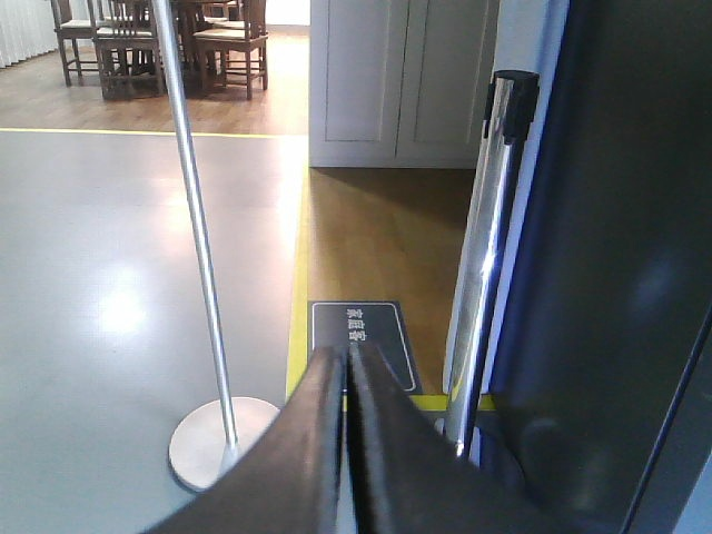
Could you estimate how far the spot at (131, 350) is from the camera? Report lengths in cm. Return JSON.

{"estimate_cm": 159.7}

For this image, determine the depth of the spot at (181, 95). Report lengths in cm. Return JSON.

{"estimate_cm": 88.7}

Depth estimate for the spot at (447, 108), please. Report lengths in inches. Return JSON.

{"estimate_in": 116.8}

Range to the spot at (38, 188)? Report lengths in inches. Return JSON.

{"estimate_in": 105.6}

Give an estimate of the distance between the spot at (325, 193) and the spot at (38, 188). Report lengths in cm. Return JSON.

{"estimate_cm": 135.6}

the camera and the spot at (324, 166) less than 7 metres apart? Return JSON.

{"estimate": true}

